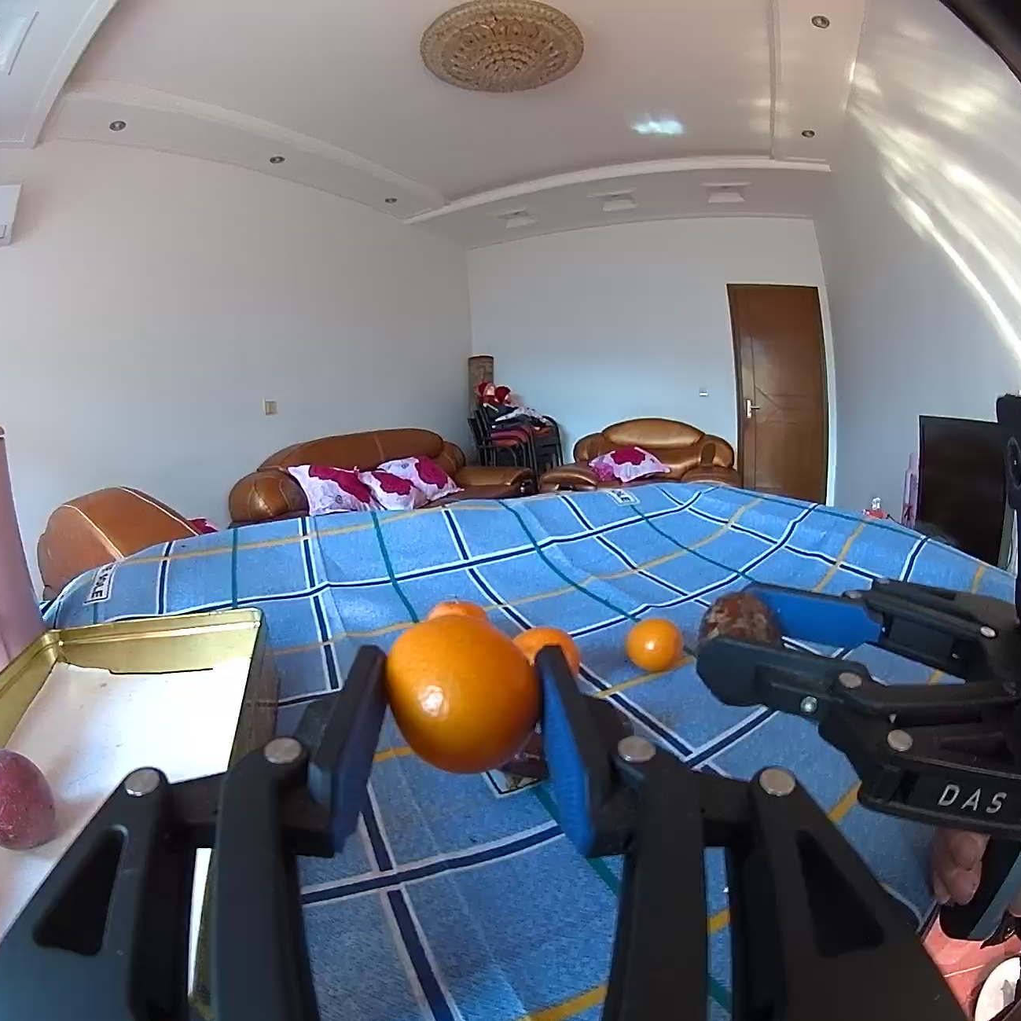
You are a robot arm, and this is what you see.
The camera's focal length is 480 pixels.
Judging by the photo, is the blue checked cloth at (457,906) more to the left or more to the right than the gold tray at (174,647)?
Right.
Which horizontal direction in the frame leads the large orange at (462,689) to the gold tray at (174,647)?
Left.
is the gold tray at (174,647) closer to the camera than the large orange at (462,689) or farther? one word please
Farther.
